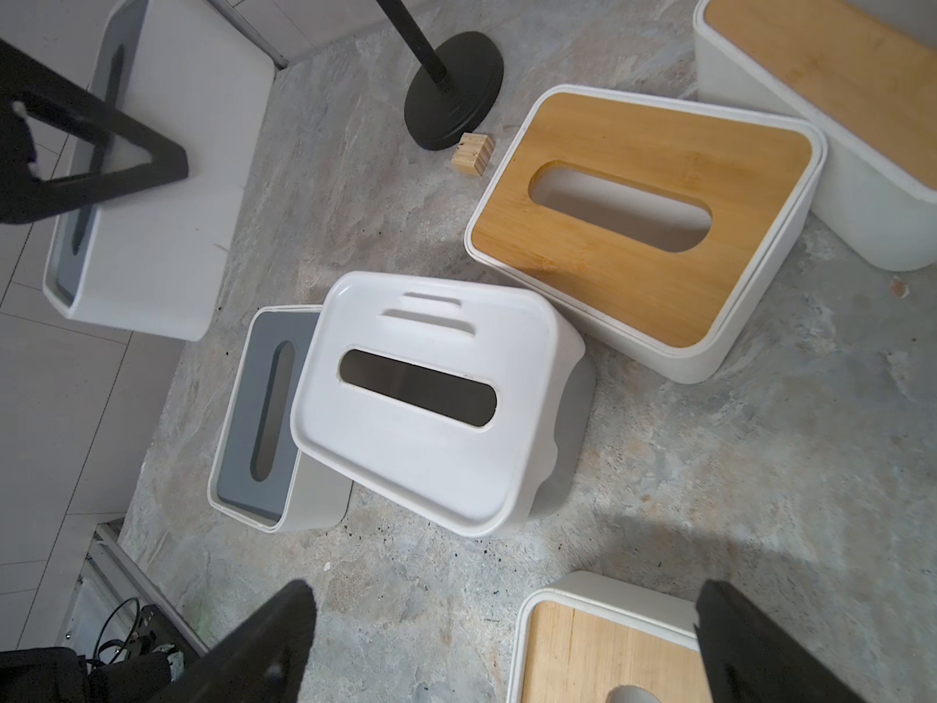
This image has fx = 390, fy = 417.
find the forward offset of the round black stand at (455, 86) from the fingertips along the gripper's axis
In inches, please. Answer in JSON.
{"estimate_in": 16.3}
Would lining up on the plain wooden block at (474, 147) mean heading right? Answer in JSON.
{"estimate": false}
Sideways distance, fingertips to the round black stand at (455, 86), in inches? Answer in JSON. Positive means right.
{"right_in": -2.2}
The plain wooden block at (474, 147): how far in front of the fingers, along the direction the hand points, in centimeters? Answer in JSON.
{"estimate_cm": 35.0}
